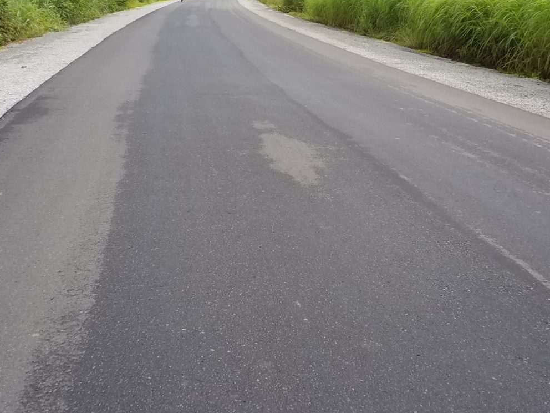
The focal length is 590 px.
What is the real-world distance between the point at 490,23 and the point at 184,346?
418 inches

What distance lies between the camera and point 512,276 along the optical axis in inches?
118

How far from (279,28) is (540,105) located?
13.9 m

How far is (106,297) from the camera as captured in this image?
2778 mm

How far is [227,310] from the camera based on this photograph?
267cm

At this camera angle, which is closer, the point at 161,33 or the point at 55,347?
the point at 55,347

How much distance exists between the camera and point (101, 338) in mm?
2472

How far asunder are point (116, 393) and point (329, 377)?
0.76 m

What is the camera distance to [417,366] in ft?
7.60

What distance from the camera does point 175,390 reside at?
85.3 inches

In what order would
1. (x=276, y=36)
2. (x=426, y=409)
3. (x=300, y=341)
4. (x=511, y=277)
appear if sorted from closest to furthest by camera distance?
1. (x=426, y=409)
2. (x=300, y=341)
3. (x=511, y=277)
4. (x=276, y=36)

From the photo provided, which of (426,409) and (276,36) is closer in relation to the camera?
(426,409)

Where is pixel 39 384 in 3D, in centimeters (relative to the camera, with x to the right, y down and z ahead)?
(-85, 63, 221)

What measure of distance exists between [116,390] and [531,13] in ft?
33.5

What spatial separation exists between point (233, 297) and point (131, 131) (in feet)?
10.9

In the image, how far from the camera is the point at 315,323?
2587 millimetres

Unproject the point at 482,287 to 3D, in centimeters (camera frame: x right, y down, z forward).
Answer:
(100, 38, 290)

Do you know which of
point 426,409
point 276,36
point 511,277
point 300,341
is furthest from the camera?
point 276,36

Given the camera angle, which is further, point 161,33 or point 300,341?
point 161,33

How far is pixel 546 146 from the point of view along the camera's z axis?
542cm

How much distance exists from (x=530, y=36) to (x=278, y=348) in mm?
9381

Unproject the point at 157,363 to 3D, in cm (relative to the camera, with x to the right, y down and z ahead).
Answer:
(-44, 58, 231)

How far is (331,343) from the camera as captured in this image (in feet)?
8.06
